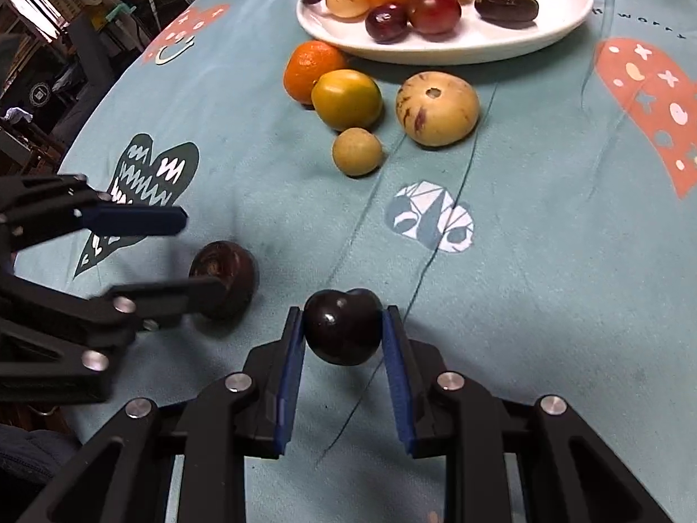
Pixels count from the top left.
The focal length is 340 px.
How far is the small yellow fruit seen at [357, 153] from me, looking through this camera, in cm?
17.5cm
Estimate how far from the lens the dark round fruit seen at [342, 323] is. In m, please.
0.114m
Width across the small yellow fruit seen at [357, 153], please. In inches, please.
1.0in
